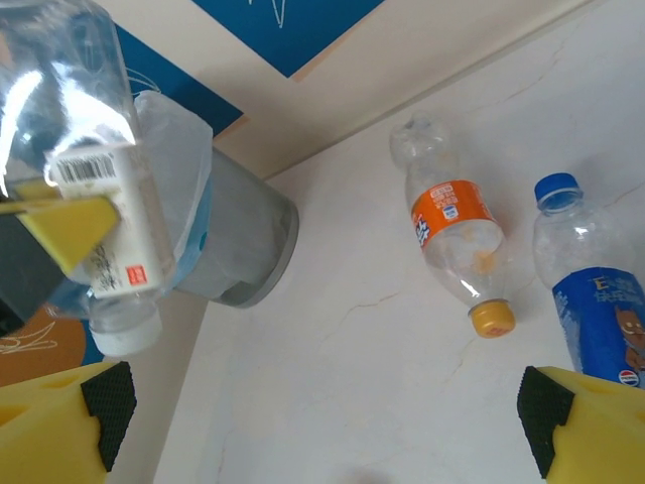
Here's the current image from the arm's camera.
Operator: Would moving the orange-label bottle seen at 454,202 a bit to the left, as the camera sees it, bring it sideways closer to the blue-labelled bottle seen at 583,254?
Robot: No
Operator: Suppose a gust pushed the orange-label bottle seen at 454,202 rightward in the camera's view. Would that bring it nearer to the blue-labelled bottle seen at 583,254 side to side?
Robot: Yes
